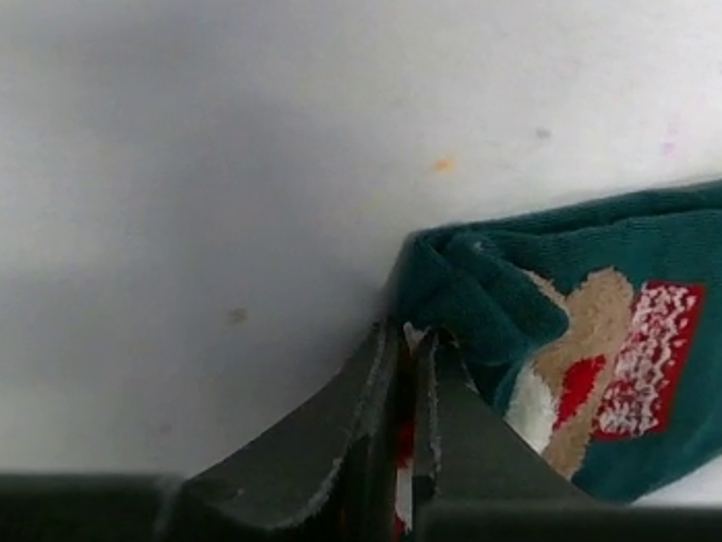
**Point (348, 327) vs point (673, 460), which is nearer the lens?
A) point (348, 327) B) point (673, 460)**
A)

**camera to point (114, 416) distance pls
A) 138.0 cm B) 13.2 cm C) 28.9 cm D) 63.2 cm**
B)

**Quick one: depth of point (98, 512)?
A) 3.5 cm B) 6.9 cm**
A)

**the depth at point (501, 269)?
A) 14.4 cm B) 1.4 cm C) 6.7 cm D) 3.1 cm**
A)

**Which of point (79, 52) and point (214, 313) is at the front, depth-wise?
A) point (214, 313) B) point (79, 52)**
B)

